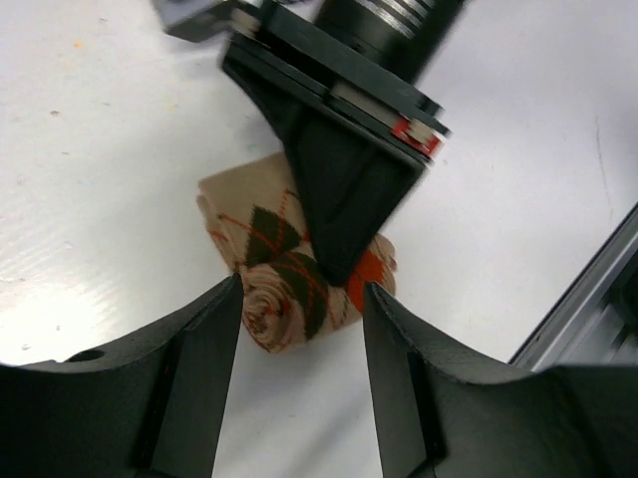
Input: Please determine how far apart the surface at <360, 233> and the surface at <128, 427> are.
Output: 14.1 cm.
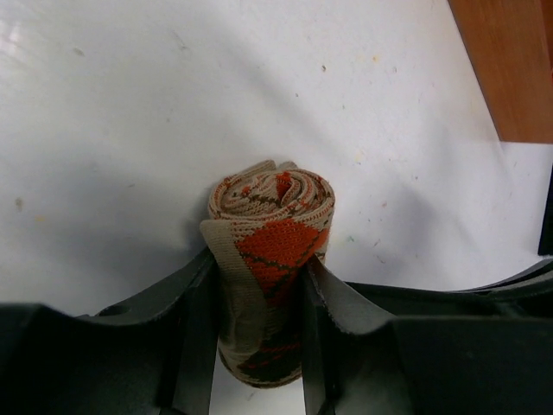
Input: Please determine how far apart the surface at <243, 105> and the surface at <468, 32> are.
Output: 20.4 cm.
